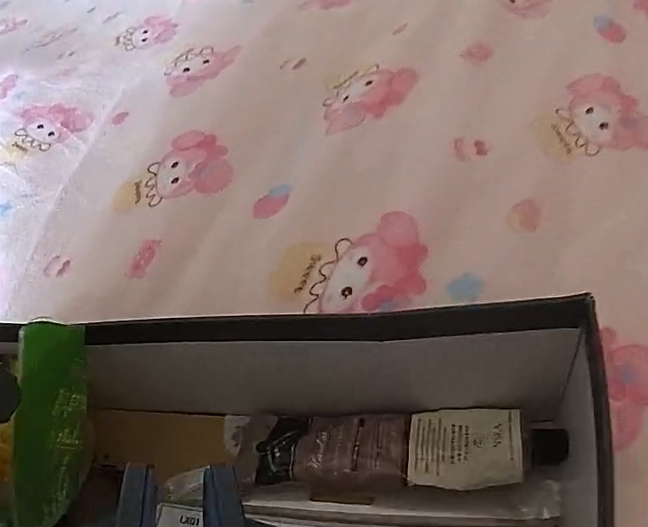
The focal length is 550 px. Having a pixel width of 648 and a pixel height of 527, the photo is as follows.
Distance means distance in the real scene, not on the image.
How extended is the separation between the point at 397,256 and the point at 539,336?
135 mm

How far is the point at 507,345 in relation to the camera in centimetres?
18.6

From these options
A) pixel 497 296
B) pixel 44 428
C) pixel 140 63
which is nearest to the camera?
pixel 44 428

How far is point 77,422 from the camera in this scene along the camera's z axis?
0.659ft

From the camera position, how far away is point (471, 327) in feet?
0.596

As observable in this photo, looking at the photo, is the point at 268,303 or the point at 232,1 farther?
the point at 232,1

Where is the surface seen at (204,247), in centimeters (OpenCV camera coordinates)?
(-7.9, -1.1, 35.9)

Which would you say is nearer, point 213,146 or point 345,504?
point 345,504

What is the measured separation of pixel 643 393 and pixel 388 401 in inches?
4.96

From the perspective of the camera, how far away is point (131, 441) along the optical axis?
26.7 centimetres

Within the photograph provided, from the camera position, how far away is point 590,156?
31.5 cm

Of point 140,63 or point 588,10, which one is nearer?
point 588,10

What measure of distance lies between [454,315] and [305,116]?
27.8cm

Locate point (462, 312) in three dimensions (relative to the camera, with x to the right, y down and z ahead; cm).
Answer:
(4.7, 1.5, 17.8)

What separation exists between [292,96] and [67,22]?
0.514 meters

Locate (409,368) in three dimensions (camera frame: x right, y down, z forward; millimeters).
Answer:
(33, 38, 204)

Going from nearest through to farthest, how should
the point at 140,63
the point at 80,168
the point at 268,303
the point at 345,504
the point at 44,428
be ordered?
the point at 44,428, the point at 345,504, the point at 268,303, the point at 80,168, the point at 140,63

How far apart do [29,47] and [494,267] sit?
705 millimetres

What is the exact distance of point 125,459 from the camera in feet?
0.856

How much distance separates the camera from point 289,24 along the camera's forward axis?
0.531 m

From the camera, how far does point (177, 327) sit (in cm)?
20.5

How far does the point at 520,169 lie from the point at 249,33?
0.341 metres

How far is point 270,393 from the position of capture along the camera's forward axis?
236 mm
